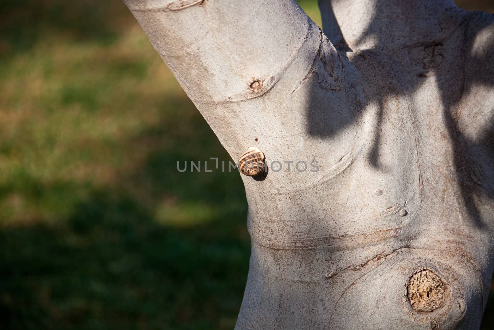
**How far does the spot at pixel (188,66) lie from the point of view of this shot? Give it in cm.**
55.0

**How far does the tree knot at (426,291) lie from the point of view of this shot? Give it in cm.**
60.3

**How far does the spot at pixel (488,113) lie from the point of view of this shot? Give it in cm.**
63.8

